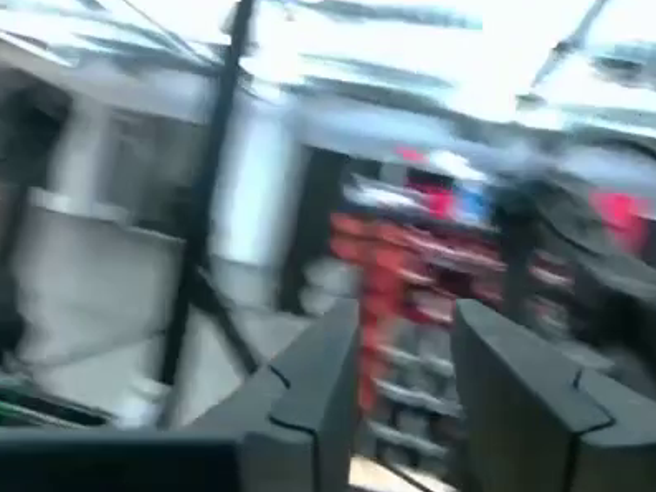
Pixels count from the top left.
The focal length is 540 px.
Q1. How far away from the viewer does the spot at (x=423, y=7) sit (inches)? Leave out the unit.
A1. 134.0

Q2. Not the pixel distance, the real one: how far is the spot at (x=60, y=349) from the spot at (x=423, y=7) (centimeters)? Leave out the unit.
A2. 293.1

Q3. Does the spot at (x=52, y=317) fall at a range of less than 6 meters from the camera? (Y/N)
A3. Y

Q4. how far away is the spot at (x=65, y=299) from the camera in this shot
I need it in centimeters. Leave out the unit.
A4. 340.4

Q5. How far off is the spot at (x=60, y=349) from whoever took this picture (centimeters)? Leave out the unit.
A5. 271.9

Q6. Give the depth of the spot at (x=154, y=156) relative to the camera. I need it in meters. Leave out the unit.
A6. 4.311

